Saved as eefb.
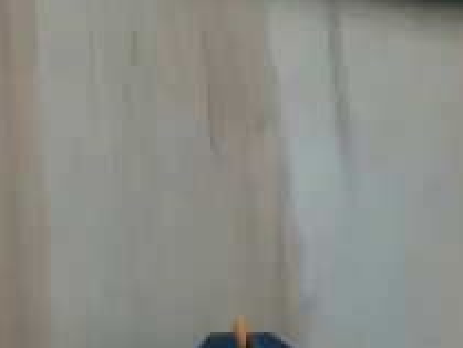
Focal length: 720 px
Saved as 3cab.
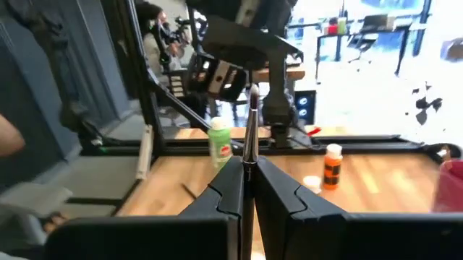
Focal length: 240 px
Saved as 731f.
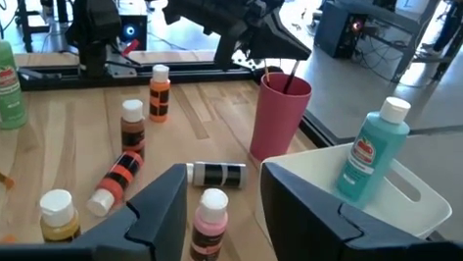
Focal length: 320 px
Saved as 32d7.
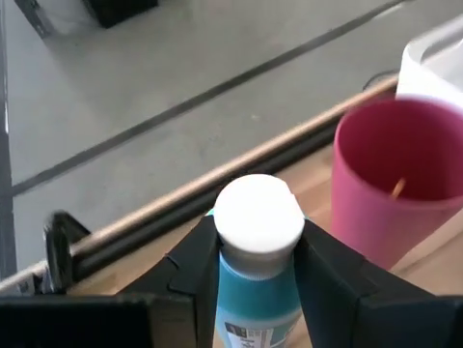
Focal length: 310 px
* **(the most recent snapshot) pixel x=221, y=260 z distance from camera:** 9.8 centimeters.
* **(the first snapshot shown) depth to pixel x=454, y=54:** 13.4 centimeters.
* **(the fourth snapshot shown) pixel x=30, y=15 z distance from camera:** 220.3 centimeters.
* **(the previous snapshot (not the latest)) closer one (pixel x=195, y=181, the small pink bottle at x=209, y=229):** The small pink bottle at x=209, y=229.
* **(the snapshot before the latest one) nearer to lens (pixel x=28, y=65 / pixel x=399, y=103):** Pixel x=399, y=103.
